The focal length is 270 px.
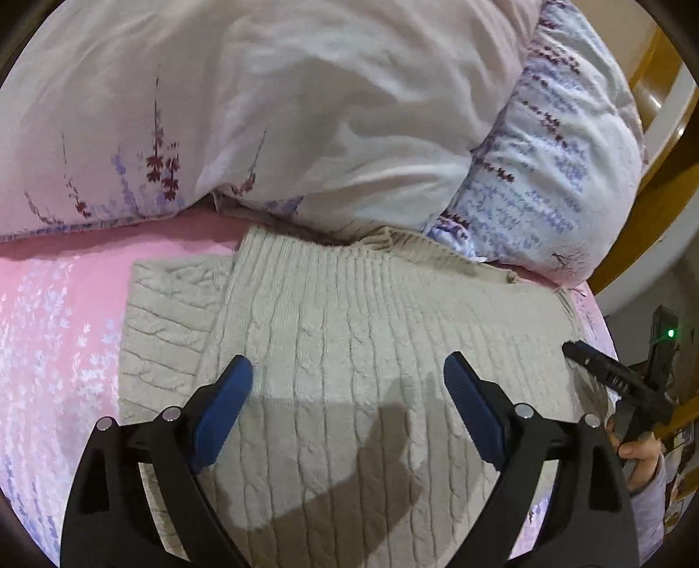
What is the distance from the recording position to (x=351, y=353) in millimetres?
145

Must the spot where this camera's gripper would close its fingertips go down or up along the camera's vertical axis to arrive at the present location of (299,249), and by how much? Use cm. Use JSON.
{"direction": "up", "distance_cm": 5.8}

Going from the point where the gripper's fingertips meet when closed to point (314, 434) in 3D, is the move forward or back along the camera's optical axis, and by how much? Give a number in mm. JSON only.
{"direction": "back", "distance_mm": 22}

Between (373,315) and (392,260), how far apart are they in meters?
0.054

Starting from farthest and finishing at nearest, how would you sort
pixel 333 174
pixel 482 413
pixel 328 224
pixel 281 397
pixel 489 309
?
1. pixel 489 309
2. pixel 328 224
3. pixel 333 174
4. pixel 281 397
5. pixel 482 413

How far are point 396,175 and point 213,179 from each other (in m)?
0.107

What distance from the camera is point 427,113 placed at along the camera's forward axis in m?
0.129

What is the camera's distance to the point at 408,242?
208 millimetres

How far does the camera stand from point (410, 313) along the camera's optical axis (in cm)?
17.9

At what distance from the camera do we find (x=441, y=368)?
0.156 m

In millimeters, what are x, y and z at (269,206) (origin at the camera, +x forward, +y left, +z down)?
(164, 51, -50)

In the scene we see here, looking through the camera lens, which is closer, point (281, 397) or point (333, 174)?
point (281, 397)

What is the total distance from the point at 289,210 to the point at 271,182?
0.034 meters

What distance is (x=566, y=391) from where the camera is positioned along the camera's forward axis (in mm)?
179

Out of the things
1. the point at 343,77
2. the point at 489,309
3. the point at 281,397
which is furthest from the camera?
the point at 489,309

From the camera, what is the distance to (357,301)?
169 mm

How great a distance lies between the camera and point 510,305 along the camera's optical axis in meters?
0.236

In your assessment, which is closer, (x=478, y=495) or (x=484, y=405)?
(x=484, y=405)

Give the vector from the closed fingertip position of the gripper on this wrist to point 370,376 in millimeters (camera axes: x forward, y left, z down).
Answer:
(8, -12, 15)

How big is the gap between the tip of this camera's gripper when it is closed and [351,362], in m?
0.013

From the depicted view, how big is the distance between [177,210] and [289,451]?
6.08 inches

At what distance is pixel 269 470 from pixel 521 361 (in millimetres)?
201

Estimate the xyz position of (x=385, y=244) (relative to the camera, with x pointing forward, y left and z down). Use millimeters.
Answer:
(193, -27, -29)

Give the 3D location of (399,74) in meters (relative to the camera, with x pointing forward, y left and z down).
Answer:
(0.102, -0.025, -0.103)

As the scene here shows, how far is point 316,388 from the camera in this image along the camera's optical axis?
12.5 centimetres

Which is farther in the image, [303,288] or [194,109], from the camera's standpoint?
[303,288]

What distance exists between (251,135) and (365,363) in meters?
0.130
